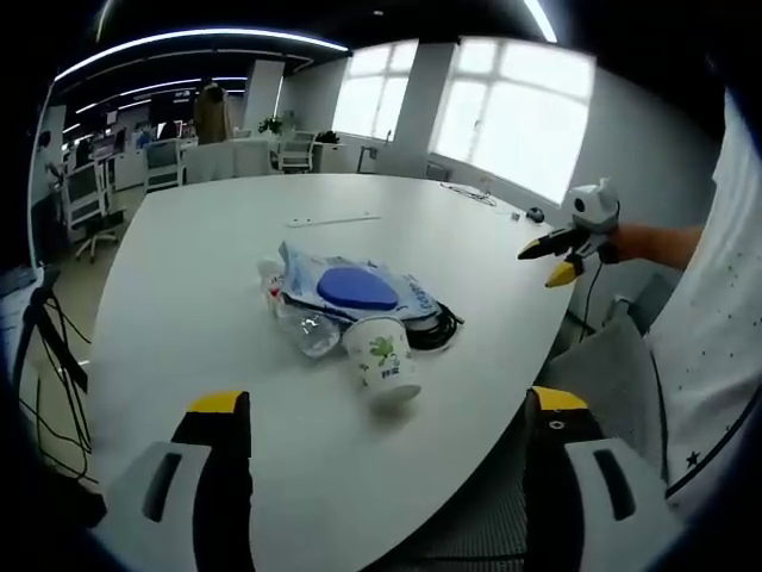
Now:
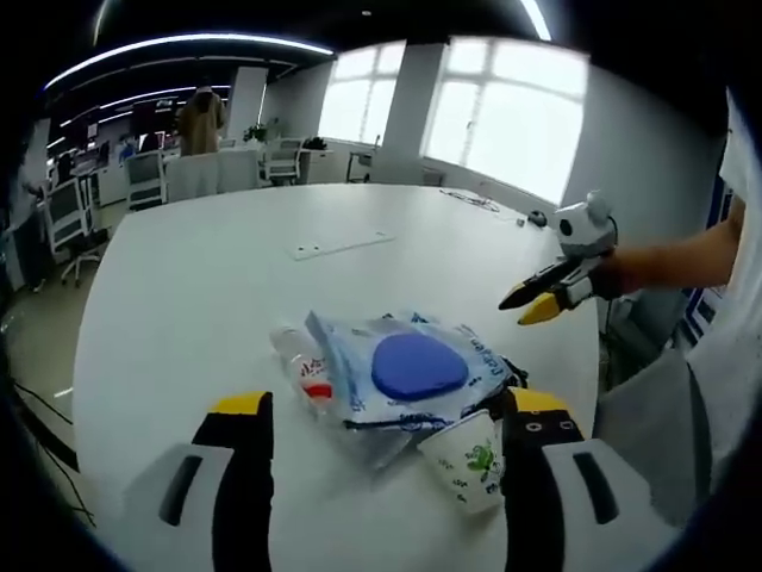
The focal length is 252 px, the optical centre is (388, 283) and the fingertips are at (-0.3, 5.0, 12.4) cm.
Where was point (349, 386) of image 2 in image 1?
[295, 281]
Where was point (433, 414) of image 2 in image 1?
[354, 315]
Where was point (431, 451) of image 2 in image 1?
[349, 342]
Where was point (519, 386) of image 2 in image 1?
[452, 326]
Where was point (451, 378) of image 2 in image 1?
[380, 300]
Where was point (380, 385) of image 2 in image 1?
[320, 290]
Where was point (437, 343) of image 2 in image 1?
[376, 279]
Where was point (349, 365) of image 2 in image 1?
[300, 273]
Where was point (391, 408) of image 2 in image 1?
[320, 301]
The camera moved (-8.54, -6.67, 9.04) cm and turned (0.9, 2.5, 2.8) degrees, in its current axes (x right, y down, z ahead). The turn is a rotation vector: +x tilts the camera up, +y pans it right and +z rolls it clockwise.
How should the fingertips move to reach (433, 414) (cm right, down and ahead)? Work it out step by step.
Match in image 1: (354, 315)
Lens distortion: too large to triangulate
Estimated depth ≈ 19.3 cm
Right of the camera ≈ 3.9 cm
Down from the camera ≈ 11.2 cm
Offset = (right, down, depth) - fingertips = (3.9, 11.2, 19.3) - (-0.3, 5.0, 12.4) = (4.2, 6.2, 6.9) cm
Is that point where the fingertips would close? no
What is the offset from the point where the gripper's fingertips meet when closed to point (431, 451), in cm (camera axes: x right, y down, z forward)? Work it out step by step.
Match in image 1: (349, 342)
Lens distortion: too large to triangulate
Estimated depth ≈ 16.5 cm
Right of the camera ≈ 3.4 cm
Down from the camera ≈ 13.2 cm
Offset = (right, down, depth) - fingertips = (3.4, 13.2, 16.5) - (-0.3, 5.0, 12.4) = (3.7, 8.2, 4.1) cm
Is that point where the fingertips would close? no
